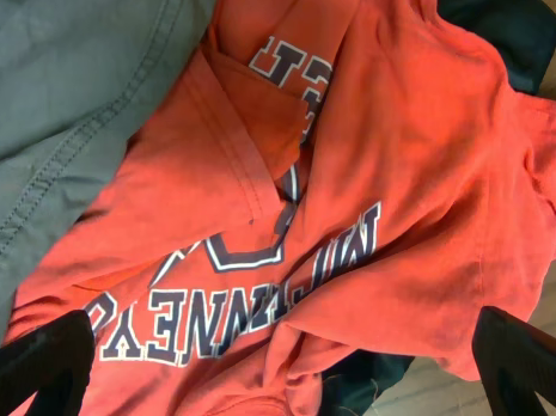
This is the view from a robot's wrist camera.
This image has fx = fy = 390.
| fingertip-to-black garment at column 502, row 13 lateral offset (centimeters) | 14.0 to the right |
| gripper advance to level with the black garment at column 502, row 13 (centimeters) | 20.0 |
| vertical end effector jog to the black garment at column 502, row 13 in wrist frame (centimeters) | 7.7 up |
